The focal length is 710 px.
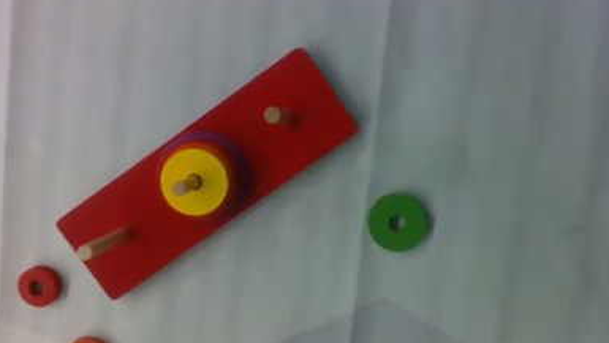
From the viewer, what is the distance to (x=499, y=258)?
0.415 metres

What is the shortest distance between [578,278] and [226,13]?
25.3 cm

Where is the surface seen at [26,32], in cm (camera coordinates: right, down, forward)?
(-16.3, -8.1, 42.1)

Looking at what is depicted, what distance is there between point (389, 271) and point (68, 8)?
0.794 ft

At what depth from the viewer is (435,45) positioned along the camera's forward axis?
40.6 centimetres

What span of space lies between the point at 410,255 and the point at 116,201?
0.574ft

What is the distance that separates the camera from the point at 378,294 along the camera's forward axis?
1.381 ft

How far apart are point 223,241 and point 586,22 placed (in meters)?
0.239

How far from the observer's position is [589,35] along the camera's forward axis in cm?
40.1

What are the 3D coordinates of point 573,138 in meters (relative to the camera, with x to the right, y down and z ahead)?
(0.152, -0.019, 0.406)

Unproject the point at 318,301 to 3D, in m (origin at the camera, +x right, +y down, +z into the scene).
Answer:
(0.009, 0.077, 0.424)

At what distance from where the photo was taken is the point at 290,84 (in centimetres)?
40.3

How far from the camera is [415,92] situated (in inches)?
16.12

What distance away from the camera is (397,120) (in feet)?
1.350

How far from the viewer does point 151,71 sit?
418 mm

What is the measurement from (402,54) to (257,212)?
12.4 cm

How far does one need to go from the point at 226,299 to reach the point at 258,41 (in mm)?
154

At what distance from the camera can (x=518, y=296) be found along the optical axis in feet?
1.364
